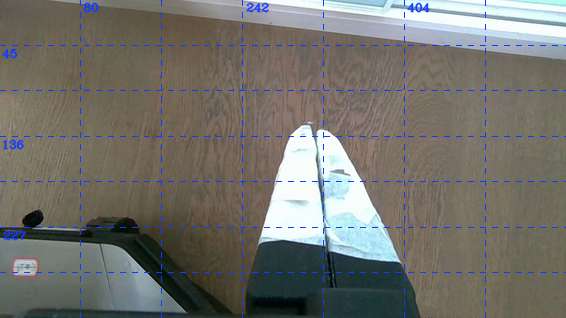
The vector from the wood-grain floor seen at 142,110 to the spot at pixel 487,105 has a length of 0.755 meters.
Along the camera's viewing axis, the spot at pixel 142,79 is 0.689 meters out.
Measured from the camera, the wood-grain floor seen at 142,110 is 0.683 meters away.
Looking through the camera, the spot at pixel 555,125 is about 0.668 meters away.
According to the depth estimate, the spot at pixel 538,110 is 0.670 meters from the camera.
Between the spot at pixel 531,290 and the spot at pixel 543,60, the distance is 0.497 meters.
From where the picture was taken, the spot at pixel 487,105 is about 0.671 meters away.
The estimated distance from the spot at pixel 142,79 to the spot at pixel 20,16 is 0.327 meters.
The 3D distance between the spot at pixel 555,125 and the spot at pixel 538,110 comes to 0.048 meters.
